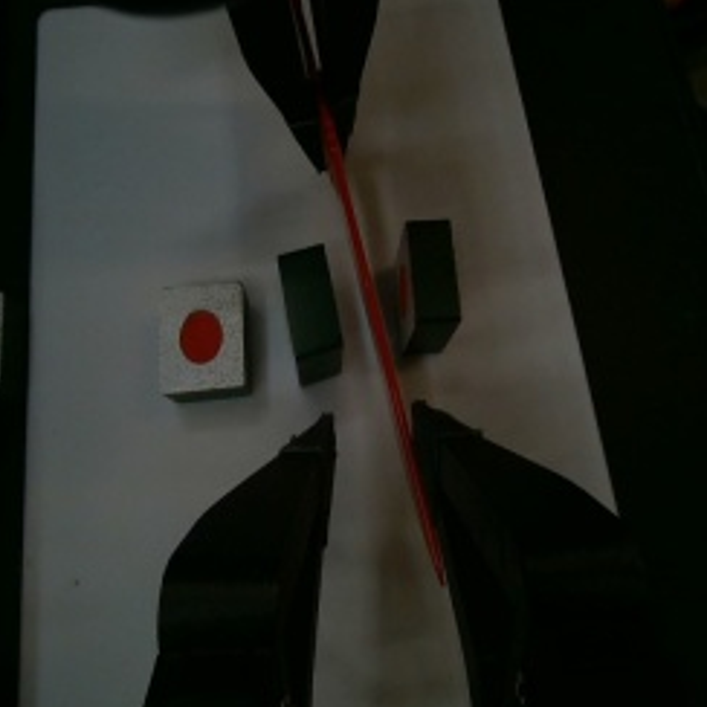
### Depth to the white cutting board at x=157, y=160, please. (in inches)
Around 9.6 in.

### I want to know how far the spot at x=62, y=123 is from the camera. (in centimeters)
Around 24.5 cm.

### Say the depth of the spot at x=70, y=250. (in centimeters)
Around 23.2 cm.

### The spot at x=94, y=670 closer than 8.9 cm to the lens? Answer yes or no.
No.

